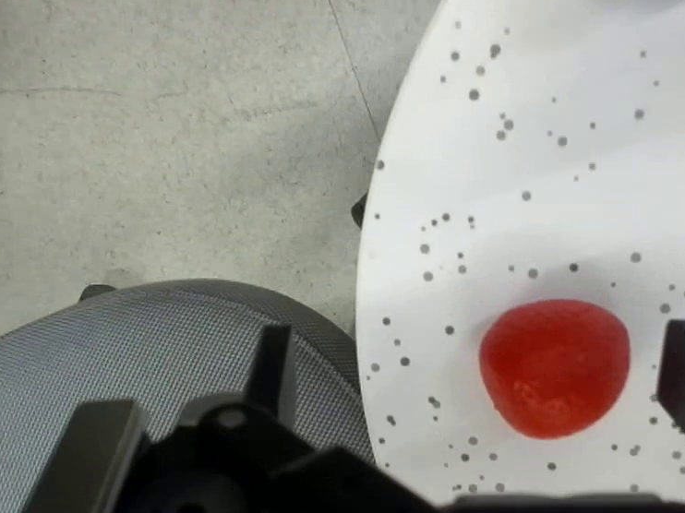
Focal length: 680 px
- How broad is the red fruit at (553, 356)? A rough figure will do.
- approx. 4 centimeters
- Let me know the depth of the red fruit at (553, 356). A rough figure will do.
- approx. 20 centimeters
